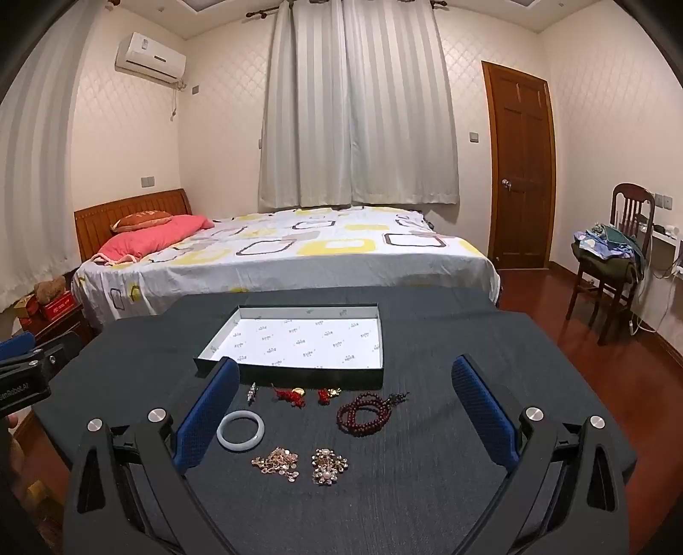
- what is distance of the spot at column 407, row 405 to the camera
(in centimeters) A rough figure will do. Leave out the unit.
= 33
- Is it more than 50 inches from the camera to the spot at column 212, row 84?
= yes
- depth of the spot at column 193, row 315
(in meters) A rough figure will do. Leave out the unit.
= 0.62
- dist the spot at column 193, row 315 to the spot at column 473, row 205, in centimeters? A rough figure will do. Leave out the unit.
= 225
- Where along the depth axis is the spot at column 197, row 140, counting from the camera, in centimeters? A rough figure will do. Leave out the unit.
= 192
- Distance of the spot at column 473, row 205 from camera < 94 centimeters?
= no
